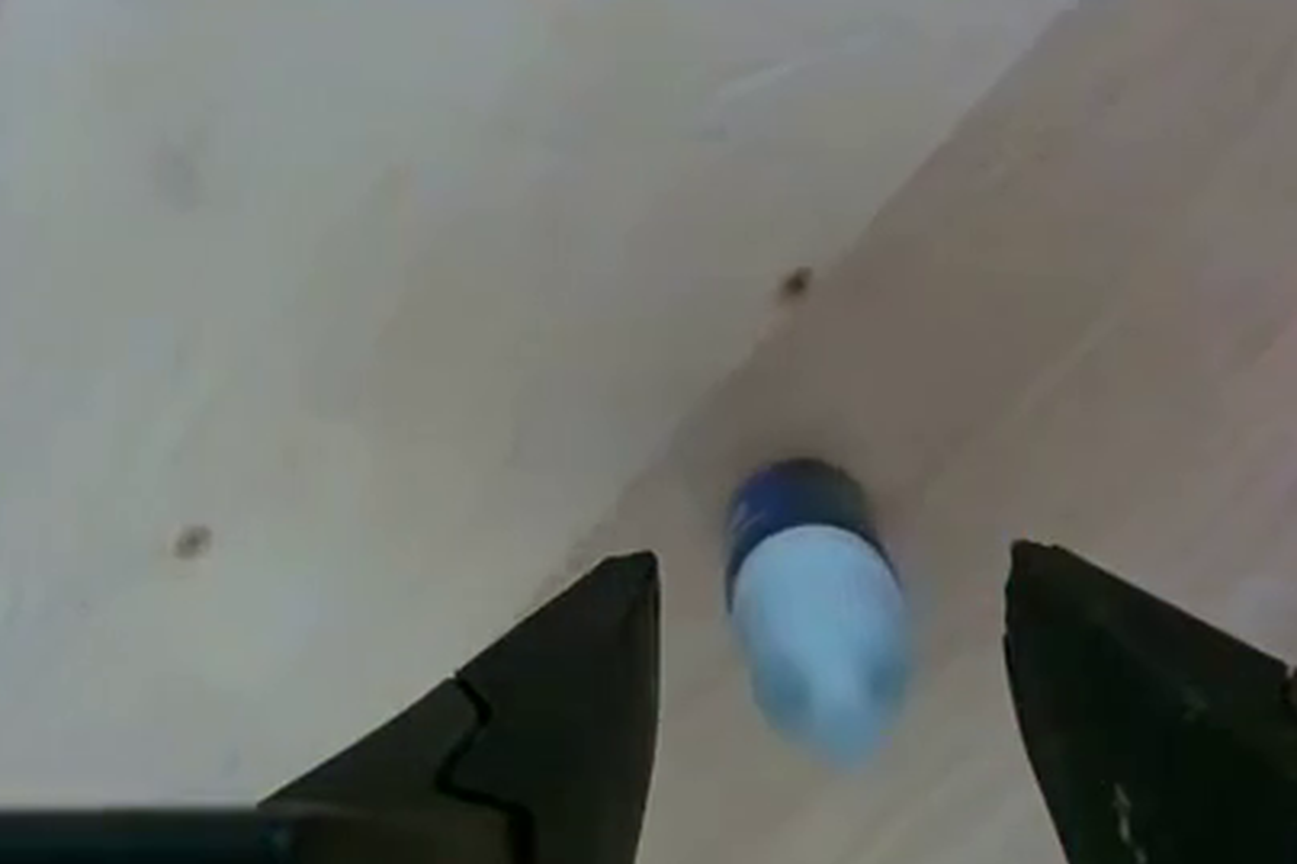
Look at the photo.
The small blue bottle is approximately 17 mm in width.
